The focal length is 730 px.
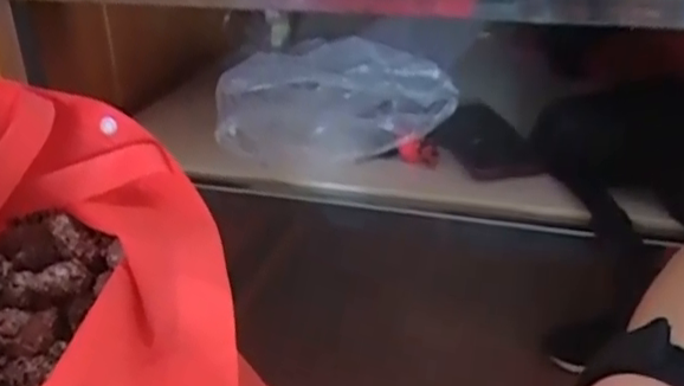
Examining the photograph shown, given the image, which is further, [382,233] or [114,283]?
[382,233]

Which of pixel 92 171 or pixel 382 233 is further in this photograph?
pixel 382 233

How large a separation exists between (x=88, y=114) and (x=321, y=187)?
256 mm

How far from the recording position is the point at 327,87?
2.387 feet

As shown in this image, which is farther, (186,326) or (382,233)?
(382,233)

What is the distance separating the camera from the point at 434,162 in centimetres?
72.4

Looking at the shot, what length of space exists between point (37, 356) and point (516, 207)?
0.417 metres

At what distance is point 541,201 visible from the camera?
0.659 m

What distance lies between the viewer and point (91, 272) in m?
0.456

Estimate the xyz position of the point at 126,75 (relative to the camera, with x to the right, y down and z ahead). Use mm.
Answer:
(-276, -150, 931)

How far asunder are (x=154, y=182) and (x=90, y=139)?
0.067 m

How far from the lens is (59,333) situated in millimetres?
442

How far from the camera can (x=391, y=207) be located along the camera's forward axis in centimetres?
67.0

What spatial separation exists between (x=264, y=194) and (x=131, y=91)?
0.352 meters

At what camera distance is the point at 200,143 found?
98.1 centimetres

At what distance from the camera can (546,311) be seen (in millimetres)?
841

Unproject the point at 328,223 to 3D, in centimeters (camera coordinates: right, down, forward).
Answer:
(-1.3, 2.9, 69.6)

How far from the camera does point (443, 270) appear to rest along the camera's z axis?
0.739m

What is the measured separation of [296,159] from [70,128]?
250 millimetres

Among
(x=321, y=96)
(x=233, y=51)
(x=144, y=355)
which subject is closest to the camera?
(x=144, y=355)

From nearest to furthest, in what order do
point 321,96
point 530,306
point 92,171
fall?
point 92,171 → point 321,96 → point 530,306

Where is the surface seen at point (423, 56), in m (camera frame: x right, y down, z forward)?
(0.080, -0.136, 0.723)

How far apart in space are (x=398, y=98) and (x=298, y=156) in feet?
0.371
